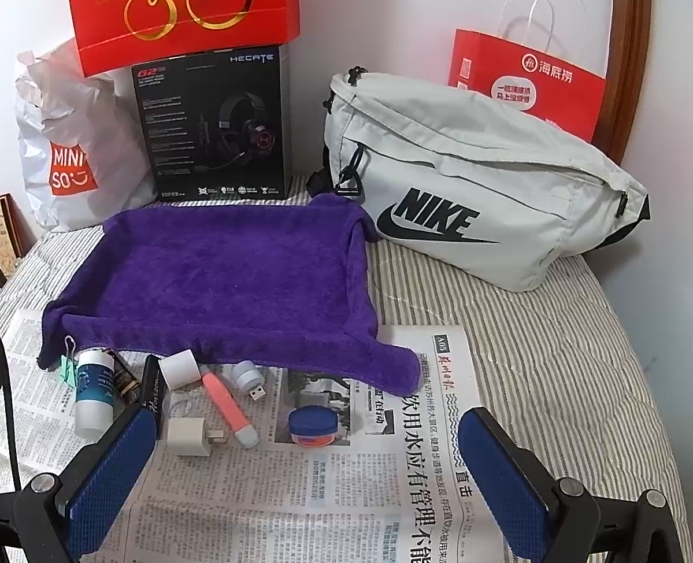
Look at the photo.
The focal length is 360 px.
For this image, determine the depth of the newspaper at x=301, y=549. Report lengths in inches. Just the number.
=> 7
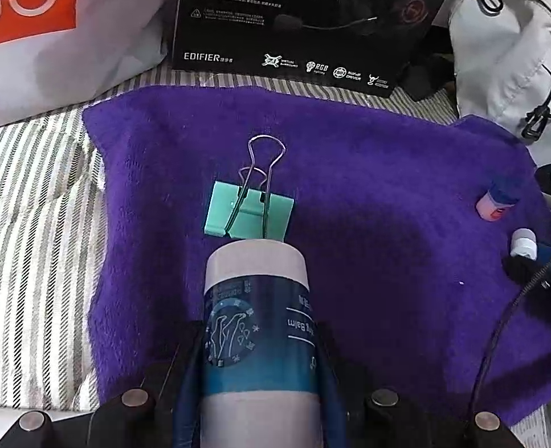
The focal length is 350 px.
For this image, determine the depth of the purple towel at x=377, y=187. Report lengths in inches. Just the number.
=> 9
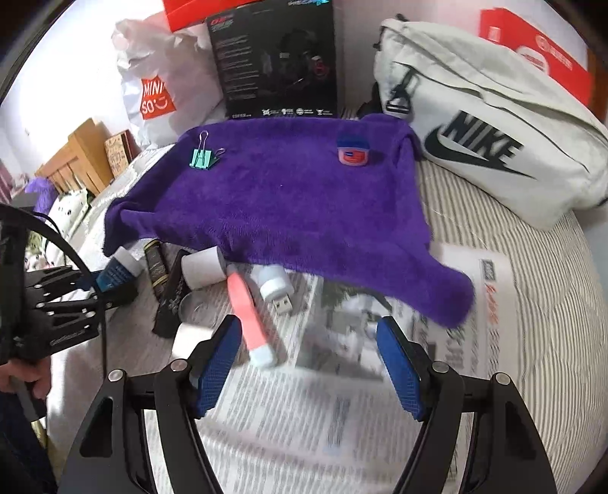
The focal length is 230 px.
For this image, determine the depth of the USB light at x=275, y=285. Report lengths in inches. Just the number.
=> 6
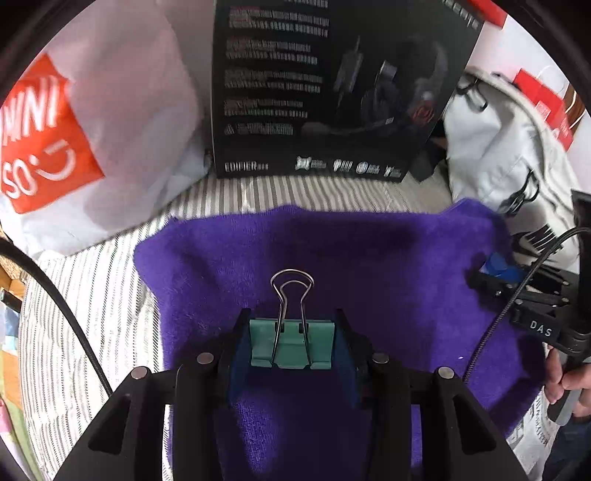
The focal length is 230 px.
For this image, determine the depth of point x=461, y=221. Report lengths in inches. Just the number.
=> 7
